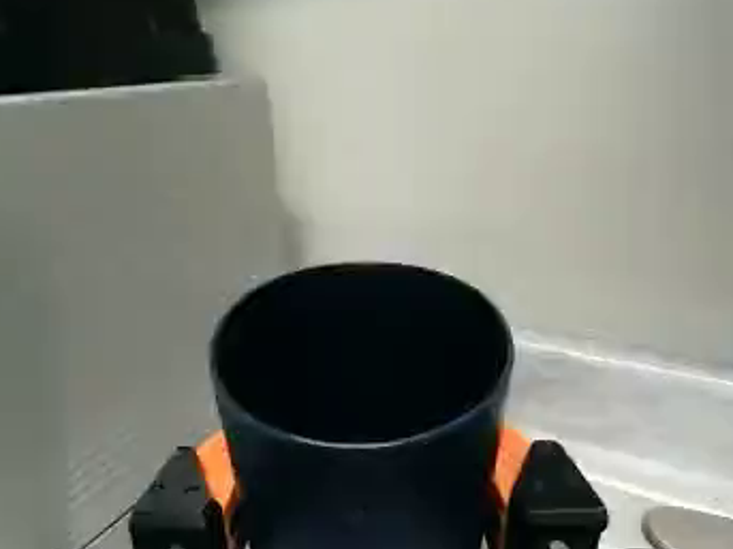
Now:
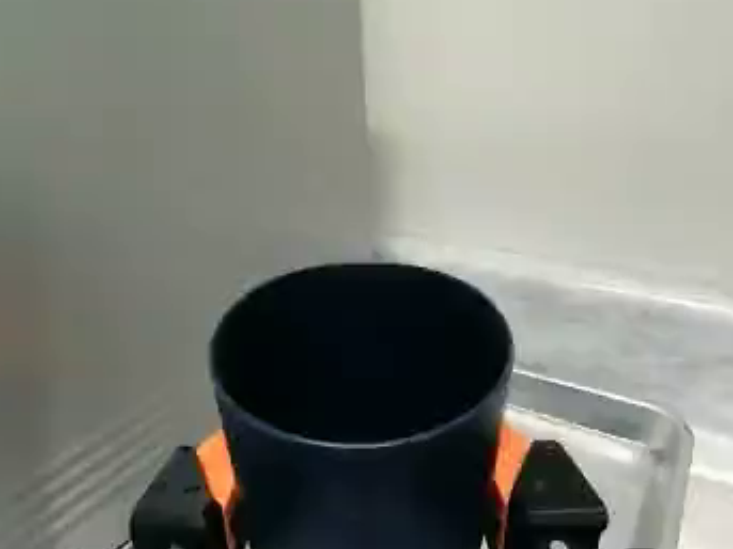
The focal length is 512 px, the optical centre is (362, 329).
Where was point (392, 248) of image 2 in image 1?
hidden
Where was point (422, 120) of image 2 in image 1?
[325, 208]
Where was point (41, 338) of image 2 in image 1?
[61, 384]
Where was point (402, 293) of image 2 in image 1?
moved
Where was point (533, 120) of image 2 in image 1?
[399, 212]
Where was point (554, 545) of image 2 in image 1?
on the gripper
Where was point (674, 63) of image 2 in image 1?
[480, 180]
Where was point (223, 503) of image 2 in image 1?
on the gripper
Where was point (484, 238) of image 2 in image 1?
hidden
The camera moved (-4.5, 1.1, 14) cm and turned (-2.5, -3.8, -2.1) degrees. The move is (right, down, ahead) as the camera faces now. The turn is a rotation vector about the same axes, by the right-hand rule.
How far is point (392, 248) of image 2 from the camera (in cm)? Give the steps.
Same point in image 1: hidden, so can't triangulate
Estimated depth: about 45.0 cm
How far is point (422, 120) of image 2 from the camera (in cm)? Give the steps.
Same point in image 1: (325, 208)
Lens distortion: small
Without the rotation = (325, 208) rotated by (2.5, 3.8, 2.1) degrees = (364, 184)
Disparity in y = 184 - 120 = 64 px
Pixels from centre = 184 - 329 = -145 px
Depth = (focal length * move down - pixels from centre * move ahead) / disparity = (512 * 1.1 - (-145) * 14) / 64 = (563.2 - (-2030)) / 64 = 2593.2 / 64 = 40.5 cm
